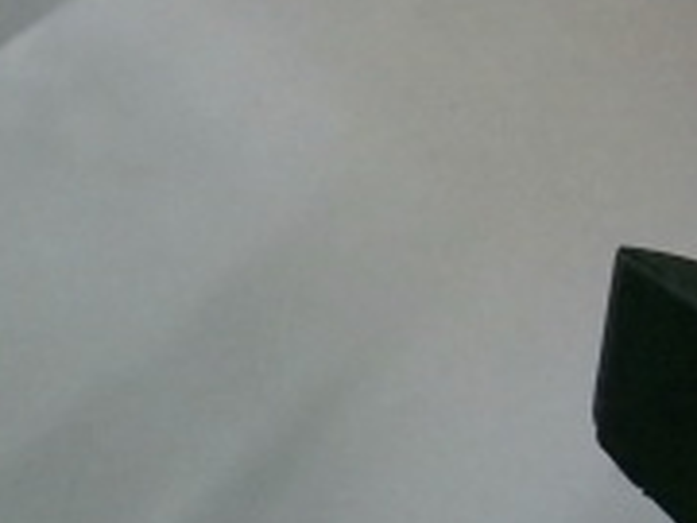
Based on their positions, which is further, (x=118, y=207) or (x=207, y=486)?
(x=118, y=207)

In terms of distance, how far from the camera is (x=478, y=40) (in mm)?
242

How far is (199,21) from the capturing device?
23.0 cm

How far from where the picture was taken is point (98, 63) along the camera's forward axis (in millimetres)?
219

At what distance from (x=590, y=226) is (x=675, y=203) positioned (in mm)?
25

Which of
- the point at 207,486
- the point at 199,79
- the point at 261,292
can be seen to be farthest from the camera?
the point at 199,79

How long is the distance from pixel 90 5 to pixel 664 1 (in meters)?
0.166

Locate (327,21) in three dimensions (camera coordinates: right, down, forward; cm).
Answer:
(-0.7, -6.8, 23.7)

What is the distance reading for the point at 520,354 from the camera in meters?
0.205

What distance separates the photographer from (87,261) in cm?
19.5

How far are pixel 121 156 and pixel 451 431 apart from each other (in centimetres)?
10.4

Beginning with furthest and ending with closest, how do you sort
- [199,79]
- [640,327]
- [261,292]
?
[199,79]
[261,292]
[640,327]

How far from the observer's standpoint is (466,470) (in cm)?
19.1

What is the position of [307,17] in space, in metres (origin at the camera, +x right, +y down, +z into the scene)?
(-0.012, -0.069, 0.236)

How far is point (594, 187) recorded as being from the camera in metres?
0.228

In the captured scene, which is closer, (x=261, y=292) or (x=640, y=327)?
(x=640, y=327)

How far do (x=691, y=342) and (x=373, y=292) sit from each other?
118 mm

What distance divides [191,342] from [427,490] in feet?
0.201

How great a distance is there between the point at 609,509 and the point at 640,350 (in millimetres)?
108

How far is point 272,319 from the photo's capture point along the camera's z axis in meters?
0.198

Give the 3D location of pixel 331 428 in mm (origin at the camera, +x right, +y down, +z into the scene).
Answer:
(-5, 37, 190)

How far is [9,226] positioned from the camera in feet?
0.640

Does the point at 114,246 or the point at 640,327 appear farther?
the point at 114,246
